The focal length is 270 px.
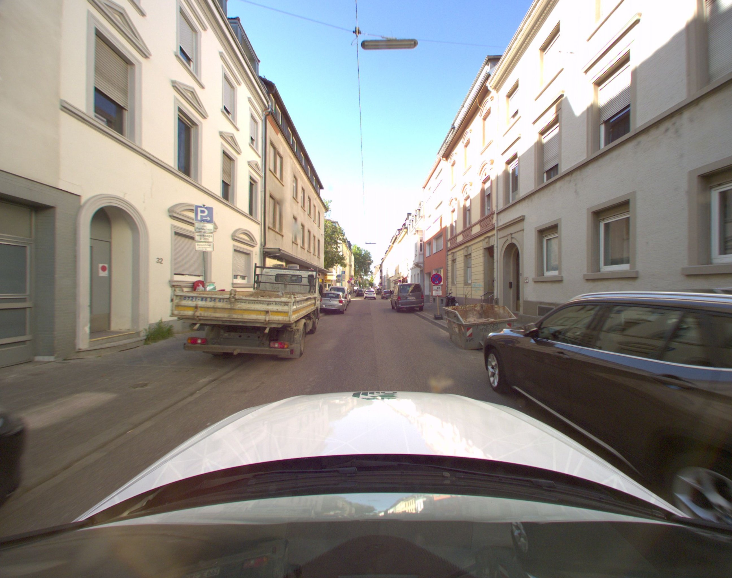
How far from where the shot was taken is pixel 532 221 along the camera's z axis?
32.7ft

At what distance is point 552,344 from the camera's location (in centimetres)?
289

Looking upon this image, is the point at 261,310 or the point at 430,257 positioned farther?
the point at 430,257

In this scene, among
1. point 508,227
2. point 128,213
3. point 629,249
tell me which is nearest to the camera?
point 629,249

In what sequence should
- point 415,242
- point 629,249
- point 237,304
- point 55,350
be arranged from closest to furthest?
point 237,304, point 55,350, point 629,249, point 415,242

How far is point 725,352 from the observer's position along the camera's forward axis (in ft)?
5.17

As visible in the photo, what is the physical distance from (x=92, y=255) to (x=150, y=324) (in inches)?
90.6

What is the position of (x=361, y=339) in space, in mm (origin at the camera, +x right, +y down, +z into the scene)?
(-304, 1583, 8369)

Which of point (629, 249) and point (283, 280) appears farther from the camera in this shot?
point (283, 280)

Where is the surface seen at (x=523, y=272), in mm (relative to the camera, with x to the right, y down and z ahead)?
(5830, -576, 10494)

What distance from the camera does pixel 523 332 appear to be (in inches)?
131

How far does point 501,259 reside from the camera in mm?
12286

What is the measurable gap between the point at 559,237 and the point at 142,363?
1131 centimetres

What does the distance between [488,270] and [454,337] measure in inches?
287

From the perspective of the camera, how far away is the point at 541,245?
31.6 feet

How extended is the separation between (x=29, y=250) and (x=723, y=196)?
514 inches

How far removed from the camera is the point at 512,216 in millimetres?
11334

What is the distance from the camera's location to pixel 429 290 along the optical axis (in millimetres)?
28225

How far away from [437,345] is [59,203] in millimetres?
8807

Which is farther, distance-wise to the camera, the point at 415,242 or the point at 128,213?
the point at 415,242

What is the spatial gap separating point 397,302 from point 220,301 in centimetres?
1459

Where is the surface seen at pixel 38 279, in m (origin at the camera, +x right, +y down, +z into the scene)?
(-6.33, -0.15, 5.22)

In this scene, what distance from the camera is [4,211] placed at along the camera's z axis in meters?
5.04
